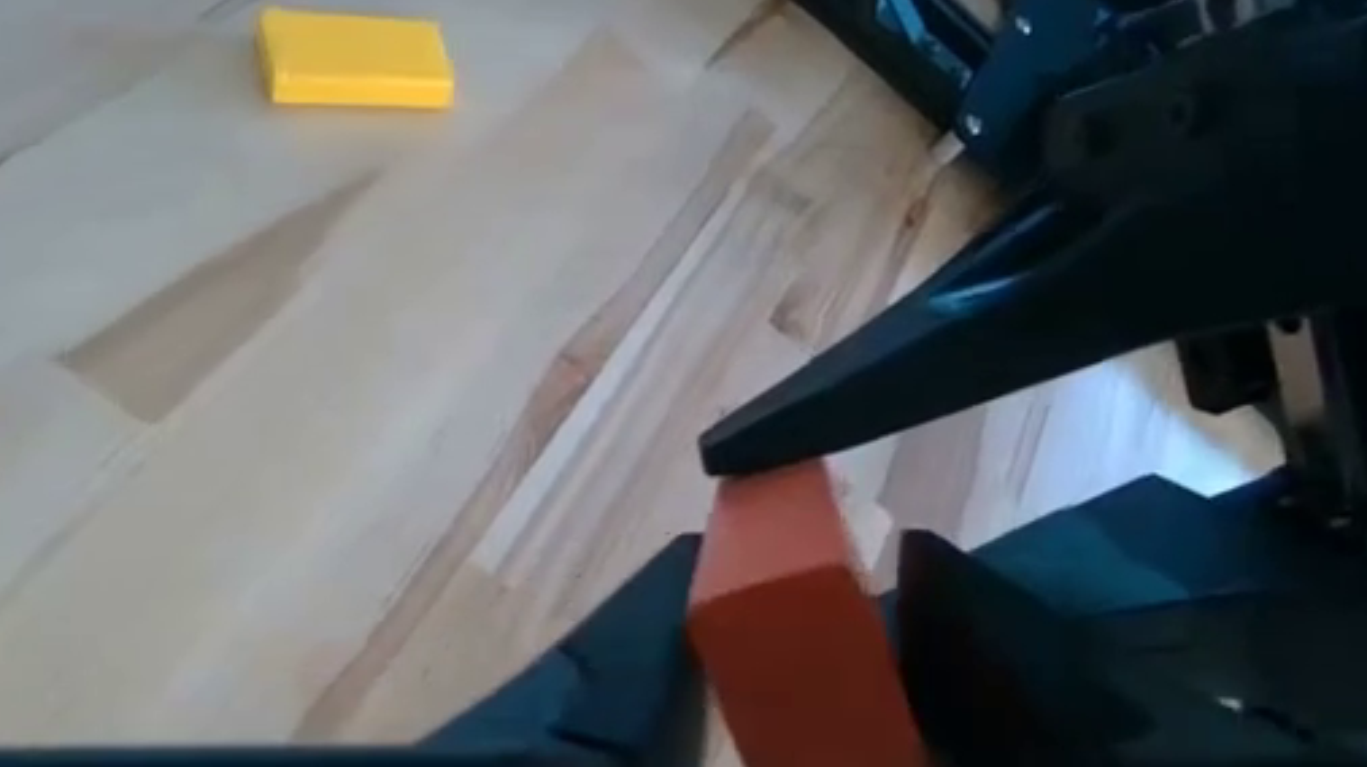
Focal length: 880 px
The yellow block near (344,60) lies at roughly 30 cm from the camera.
